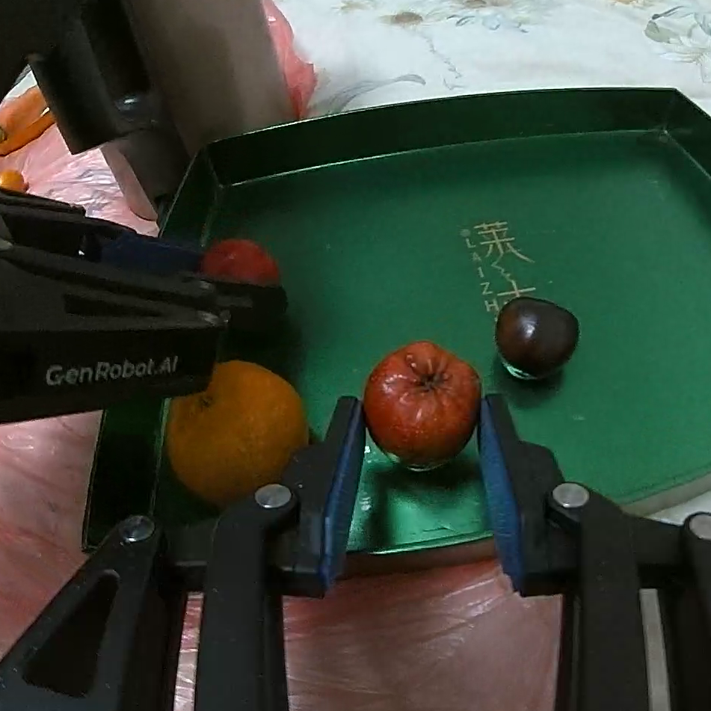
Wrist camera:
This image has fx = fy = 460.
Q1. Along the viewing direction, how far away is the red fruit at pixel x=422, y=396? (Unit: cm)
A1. About 10.8 centimetres

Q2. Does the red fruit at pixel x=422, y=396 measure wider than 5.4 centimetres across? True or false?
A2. False

